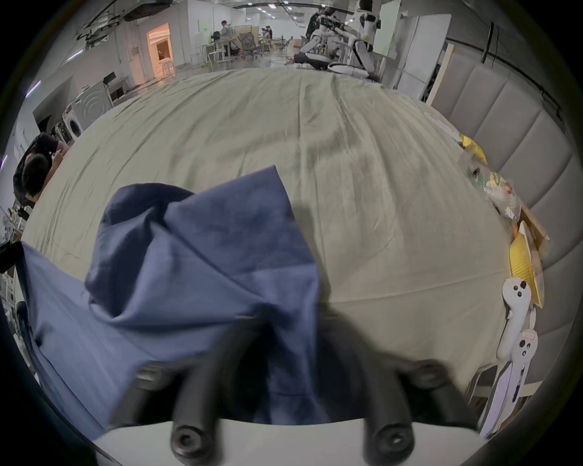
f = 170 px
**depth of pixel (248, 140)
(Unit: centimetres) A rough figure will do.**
Approx. 19 centimetres

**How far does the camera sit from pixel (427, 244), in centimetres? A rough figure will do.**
Approx. 14 centimetres

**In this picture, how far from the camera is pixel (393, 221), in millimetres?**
Approx. 148 millimetres

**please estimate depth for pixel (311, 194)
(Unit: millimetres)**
Approx. 154 millimetres

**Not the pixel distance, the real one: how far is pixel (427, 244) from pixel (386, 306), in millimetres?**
Approx. 83 millimetres

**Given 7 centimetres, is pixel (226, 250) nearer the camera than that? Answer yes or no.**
No

